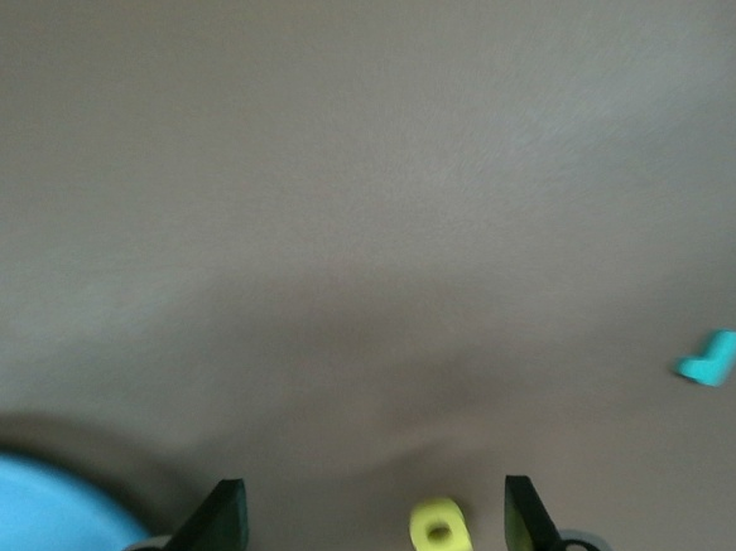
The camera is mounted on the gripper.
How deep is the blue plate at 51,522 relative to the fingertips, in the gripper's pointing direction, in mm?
39 millimetres

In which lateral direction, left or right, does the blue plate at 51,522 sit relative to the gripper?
Left

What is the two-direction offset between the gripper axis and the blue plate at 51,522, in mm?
141 millimetres left, 33 millimetres down

